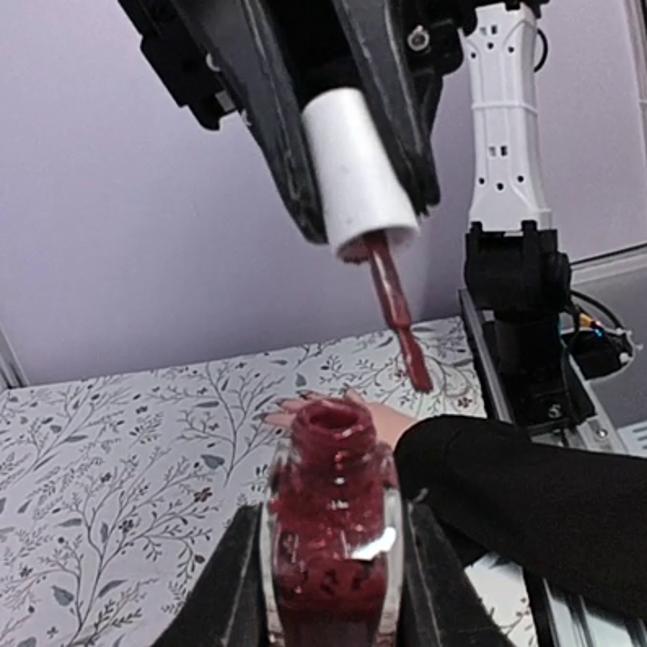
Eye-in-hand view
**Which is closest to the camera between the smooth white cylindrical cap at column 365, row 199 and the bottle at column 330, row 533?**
bottle

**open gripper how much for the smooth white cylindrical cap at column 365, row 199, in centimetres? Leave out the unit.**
1.3

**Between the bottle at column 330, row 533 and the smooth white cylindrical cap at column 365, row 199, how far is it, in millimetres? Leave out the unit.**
54

